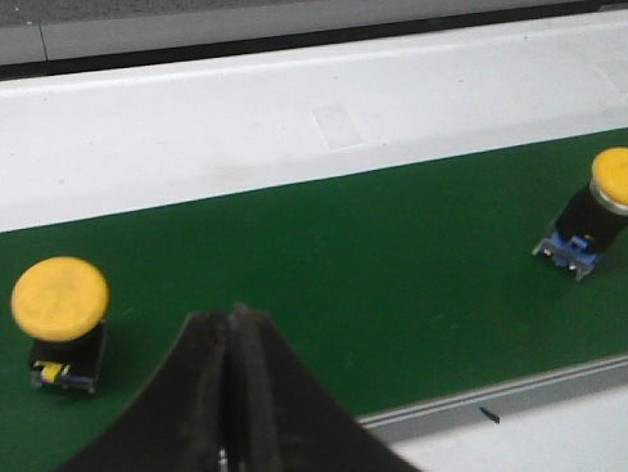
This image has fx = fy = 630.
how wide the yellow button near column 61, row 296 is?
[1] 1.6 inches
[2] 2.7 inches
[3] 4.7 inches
[1]

